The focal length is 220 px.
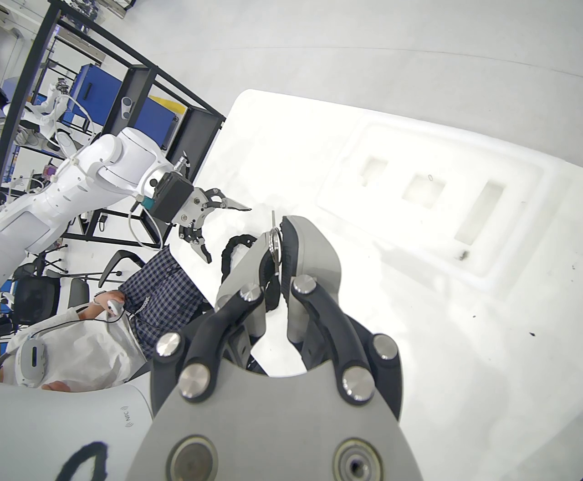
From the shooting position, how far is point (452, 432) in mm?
293

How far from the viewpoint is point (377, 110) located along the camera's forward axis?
3.472 feet

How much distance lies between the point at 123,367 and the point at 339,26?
2065mm

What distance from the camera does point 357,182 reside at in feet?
1.339

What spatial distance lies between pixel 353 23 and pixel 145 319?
6.171 feet

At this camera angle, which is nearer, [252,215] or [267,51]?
[252,215]

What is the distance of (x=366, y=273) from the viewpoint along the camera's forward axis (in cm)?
40.4

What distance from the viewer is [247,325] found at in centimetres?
8.0

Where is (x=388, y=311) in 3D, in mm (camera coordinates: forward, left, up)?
(373, -181, -143)

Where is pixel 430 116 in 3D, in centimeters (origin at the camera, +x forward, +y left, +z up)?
(92.5, -64.8, 50.7)

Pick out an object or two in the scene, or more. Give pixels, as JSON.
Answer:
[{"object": "key", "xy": [273, 222]}]

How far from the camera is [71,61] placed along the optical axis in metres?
3.684

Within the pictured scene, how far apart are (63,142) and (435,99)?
12.047 feet

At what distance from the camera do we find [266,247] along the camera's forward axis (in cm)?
11.2

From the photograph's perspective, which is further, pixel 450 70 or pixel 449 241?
pixel 450 70

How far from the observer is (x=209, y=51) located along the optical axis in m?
2.037

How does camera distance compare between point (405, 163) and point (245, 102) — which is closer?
point (405, 163)
